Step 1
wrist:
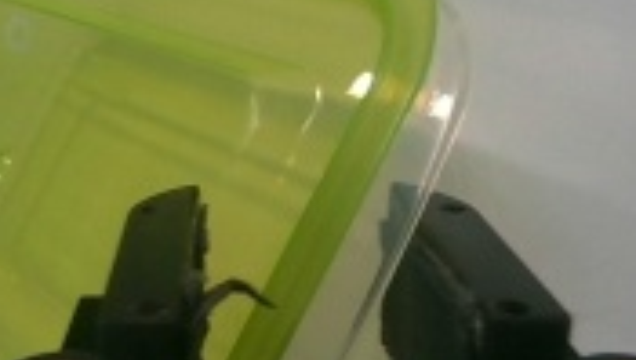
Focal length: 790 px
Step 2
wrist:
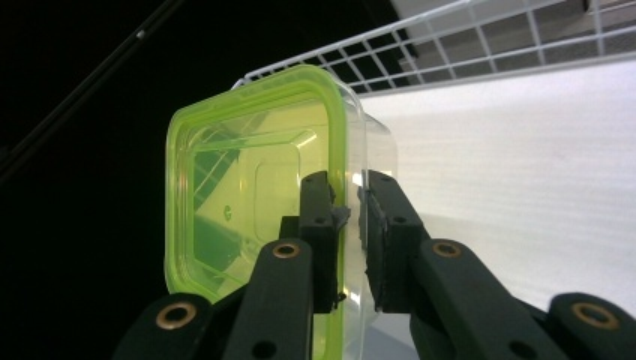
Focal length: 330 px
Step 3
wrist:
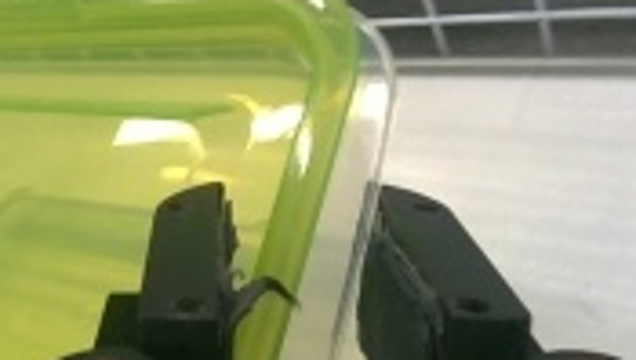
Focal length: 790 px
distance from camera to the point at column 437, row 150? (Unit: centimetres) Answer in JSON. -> {"value_cm": 18.5}
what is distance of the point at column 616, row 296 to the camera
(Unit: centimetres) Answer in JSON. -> {"value_cm": 14.9}
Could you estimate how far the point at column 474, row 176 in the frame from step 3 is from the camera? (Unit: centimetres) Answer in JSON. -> {"value_cm": 17.7}
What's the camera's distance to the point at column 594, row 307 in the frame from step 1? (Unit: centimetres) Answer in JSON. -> {"value_cm": 13.1}
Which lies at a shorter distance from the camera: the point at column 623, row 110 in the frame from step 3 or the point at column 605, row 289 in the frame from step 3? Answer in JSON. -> {"value": "point at column 605, row 289 in the frame from step 3"}
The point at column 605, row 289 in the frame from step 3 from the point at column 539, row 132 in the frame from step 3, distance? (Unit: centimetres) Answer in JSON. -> {"value_cm": 4.2}
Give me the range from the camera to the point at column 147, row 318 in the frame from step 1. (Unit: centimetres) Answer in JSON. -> {"value_cm": 7.4}
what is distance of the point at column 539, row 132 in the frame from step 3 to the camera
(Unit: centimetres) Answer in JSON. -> {"value_cm": 17.9}
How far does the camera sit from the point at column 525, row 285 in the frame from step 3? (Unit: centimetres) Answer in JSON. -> {"value_cm": 15.6}
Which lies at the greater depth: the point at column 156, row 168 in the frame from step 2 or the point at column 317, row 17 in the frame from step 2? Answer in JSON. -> {"value": "point at column 317, row 17 in the frame from step 2"}
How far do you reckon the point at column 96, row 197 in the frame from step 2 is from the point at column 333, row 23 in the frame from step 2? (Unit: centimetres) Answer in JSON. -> {"value_cm": 102.7}
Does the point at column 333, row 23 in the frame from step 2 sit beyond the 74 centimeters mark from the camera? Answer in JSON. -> {"value": true}
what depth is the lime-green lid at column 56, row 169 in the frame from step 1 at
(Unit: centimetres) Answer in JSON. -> {"value_cm": 20.5}
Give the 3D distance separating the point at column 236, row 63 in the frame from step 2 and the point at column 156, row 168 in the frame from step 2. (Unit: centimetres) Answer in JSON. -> {"value_cm": 47.9}
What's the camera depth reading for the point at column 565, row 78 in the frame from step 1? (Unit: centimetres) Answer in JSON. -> {"value_cm": 14.7}
